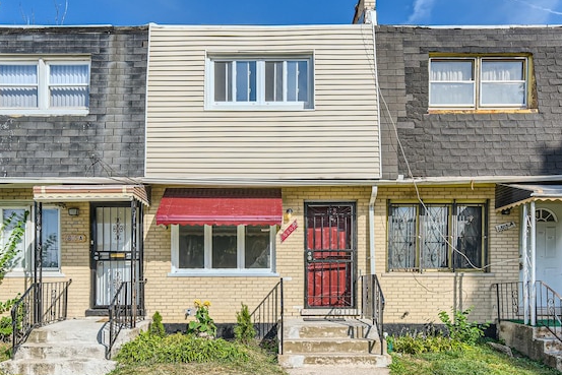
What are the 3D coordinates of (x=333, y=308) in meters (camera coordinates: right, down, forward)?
(1.04, 2.38, 9.57)

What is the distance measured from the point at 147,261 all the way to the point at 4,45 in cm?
531

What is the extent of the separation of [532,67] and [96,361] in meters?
9.91

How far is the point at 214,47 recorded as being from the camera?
393 inches

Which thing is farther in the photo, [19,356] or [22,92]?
[22,92]

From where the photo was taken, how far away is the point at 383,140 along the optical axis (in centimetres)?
972

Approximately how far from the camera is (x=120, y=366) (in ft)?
24.8

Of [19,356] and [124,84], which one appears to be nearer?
[19,356]

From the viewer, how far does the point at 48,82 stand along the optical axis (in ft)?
32.4

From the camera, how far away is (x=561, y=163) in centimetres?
959

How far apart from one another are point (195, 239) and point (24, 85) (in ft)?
15.5

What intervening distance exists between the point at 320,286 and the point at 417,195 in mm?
2618

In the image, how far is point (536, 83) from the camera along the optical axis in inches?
394

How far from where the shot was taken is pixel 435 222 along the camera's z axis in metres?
9.81

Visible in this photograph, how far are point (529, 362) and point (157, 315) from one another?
6.66 meters

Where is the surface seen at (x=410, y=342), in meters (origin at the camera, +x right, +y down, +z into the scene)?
(2.35, 2.83, 8.90)

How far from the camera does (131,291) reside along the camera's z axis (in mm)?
8569

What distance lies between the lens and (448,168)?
31.6 ft

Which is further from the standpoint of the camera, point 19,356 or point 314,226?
point 314,226

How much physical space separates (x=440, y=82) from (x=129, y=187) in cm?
654

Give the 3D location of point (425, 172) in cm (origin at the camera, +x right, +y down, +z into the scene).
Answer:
(281, -29, 959)
